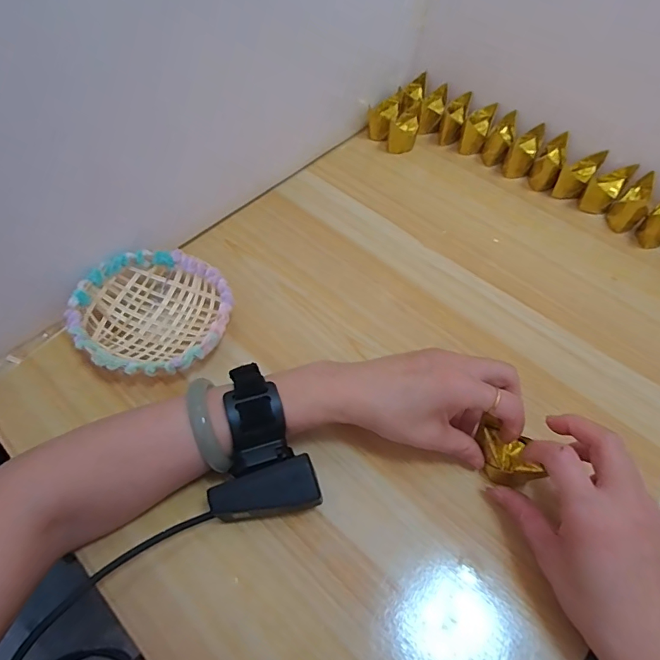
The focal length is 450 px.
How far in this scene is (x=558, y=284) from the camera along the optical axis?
0.43 meters

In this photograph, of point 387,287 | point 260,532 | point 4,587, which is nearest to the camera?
point 4,587

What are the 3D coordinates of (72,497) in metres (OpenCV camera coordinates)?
(-0.147, 0.096, 0.257)

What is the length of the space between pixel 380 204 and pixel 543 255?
6.96 inches

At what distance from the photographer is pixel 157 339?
0.39 meters

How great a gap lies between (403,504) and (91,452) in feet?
0.68

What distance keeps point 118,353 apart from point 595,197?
0.50 meters

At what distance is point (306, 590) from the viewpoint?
0.941 ft

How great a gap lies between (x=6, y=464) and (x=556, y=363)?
16.34 inches

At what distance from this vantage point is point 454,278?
43.7cm

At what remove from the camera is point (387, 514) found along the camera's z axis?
316mm

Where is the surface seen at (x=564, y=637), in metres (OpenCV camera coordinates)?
(0.145, 0.189, 0.276)

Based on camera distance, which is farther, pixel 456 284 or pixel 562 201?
pixel 562 201

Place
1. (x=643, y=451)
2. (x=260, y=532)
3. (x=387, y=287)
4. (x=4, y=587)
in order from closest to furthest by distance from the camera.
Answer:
1. (x=4, y=587)
2. (x=260, y=532)
3. (x=643, y=451)
4. (x=387, y=287)

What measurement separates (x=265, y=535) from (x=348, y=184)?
1.236 ft

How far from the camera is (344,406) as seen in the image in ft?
0.98

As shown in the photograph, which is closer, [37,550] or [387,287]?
[37,550]

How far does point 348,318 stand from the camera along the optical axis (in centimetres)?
40.8

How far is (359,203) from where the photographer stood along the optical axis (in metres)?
0.49

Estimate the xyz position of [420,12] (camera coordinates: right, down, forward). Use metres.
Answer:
(0.108, -0.378, 0.535)

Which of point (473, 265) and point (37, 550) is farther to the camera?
point (473, 265)

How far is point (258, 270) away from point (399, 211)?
0.17m

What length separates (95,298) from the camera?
0.39 meters
